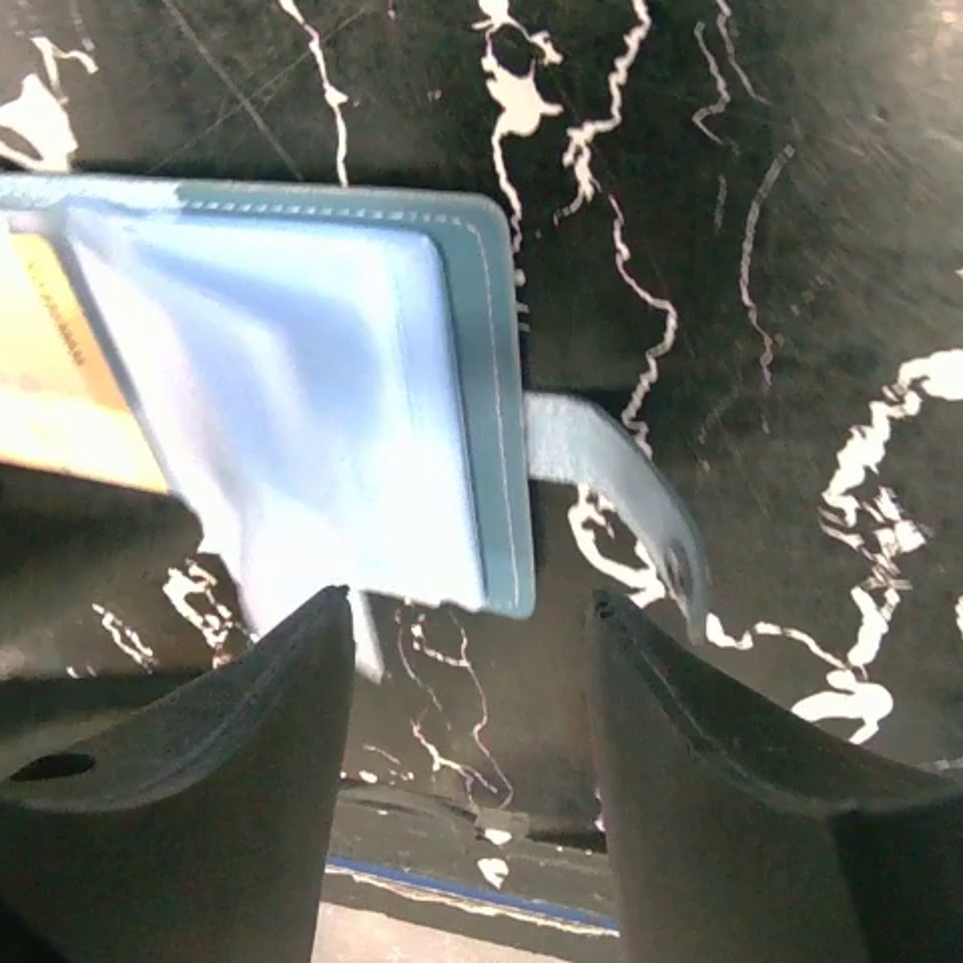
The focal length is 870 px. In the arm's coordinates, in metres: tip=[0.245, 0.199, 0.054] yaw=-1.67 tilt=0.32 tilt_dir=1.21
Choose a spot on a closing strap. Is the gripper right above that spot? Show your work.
Closing strap: at (608, 472)
Spot straight below the gripper: (519, 466)
Offset right in the picture ≈ 0.017 m
Offset up in the picture ≈ 0.000 m
Picture right, in the arm's axes = (cos(yaw), sin(yaw)) = (cos(-1.67), sin(-1.67)) = (-0.099, -0.995)
Picture up, in the arm's axes = (-sin(yaw), cos(yaw)) = (0.995, -0.099)
Move = offset right × picture right + offset up × picture up = 0.017 × (-0.099, -0.995) + 0.000 × (0.995, -0.099) = (-0.002, -0.017) m
Target = tip + move = (0.245, 0.199) + (-0.002, -0.017) = (0.243, 0.182) m
Length of the move = √((-0.002)² + (-0.017)²) = 0.017 m
Lined up (within 0.02 m)? 0.017 < 0.02, so yes
